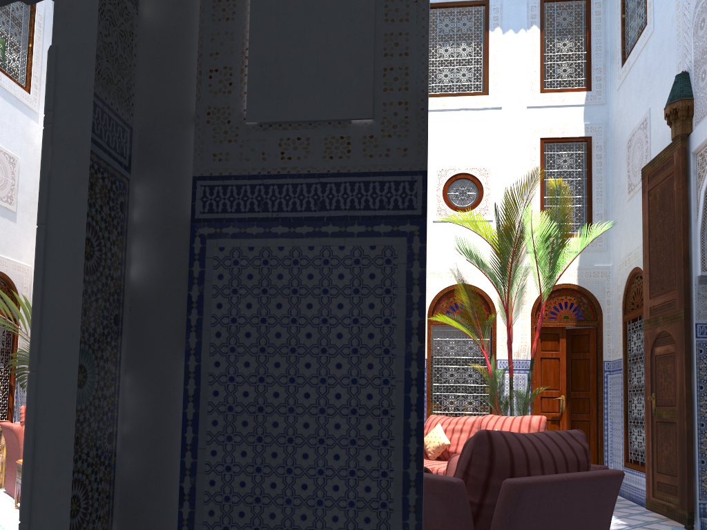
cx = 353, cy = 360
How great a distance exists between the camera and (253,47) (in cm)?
122

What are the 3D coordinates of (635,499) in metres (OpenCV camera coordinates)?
(2.27, 1.12, 4.86)

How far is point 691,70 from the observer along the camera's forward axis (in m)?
3.92

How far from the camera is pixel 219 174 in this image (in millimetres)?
1219

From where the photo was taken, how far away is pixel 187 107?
1253 millimetres

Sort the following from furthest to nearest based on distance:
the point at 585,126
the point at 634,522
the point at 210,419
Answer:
1. the point at 585,126
2. the point at 634,522
3. the point at 210,419

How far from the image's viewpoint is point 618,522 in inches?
158

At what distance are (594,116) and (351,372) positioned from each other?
5.62 m

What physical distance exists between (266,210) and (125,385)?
0.45 metres

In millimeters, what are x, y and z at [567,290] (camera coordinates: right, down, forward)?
(2005, -651, 5655)

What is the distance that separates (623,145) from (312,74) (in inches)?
195

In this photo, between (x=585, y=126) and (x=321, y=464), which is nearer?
(x=321, y=464)

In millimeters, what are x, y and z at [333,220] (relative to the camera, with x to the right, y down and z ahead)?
(-40, -274, 1183)

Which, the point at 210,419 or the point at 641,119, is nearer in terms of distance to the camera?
the point at 210,419

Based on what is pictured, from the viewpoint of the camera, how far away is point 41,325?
933 millimetres

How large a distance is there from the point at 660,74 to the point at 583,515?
3.98 metres

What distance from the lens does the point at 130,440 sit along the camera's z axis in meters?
1.21

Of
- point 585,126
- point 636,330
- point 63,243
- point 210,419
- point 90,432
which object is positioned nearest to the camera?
point 63,243

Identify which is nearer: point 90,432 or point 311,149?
point 90,432

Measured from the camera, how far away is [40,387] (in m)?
0.92

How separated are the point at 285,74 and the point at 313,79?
0.06 metres

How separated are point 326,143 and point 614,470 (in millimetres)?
1432

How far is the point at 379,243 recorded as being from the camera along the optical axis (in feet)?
3.83
